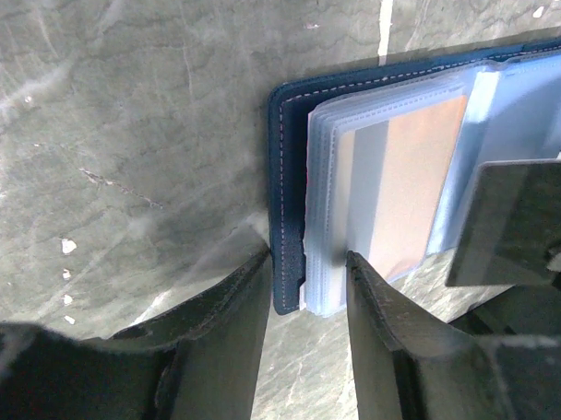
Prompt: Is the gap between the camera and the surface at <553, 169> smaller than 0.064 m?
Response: nope

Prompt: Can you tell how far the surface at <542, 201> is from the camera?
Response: 0.156 m

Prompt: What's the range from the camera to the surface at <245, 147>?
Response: 0.119 m

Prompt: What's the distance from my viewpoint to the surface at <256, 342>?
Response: 0.129 m

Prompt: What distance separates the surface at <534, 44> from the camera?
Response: 0.142 m

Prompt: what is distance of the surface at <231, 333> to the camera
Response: 0.094 m

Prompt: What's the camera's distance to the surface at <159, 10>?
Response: 0.088 m

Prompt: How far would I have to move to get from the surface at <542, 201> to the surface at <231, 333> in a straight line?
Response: 0.140 m

